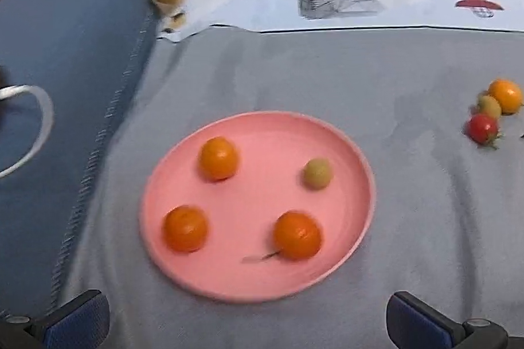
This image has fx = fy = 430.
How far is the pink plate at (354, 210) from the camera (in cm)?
36.9
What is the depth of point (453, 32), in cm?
50.7
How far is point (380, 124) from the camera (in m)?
0.428
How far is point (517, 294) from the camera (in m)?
0.283
